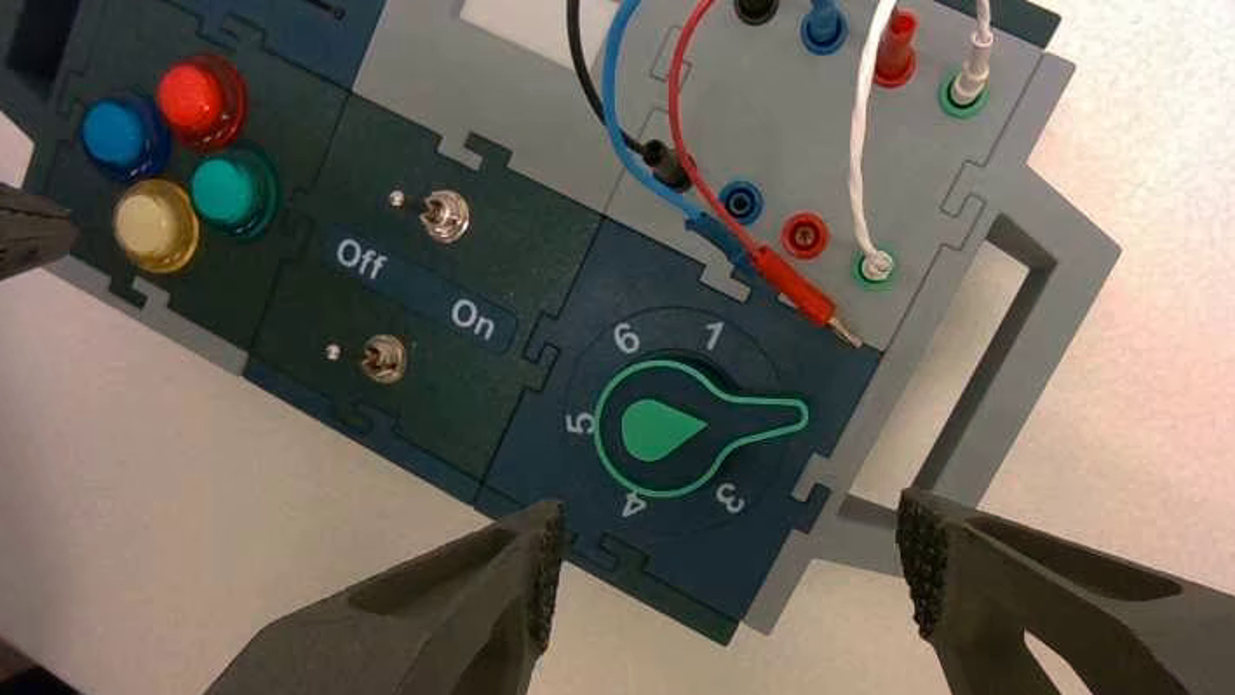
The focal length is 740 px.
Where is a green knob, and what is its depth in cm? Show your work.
Position in the image: (676, 429)
Opposite edges: (675, 497), (712, 382)
Apparent size = √((712 - 675)² + (497 - 382)²) = 121 px
Physical size ≈ 3.5 cm
Depth = focal length × physical size / apparent size = 740 × 3.5 / 121 = 21.4 cm
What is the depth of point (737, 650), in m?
0.31
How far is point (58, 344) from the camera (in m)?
0.36
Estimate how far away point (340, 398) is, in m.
0.26
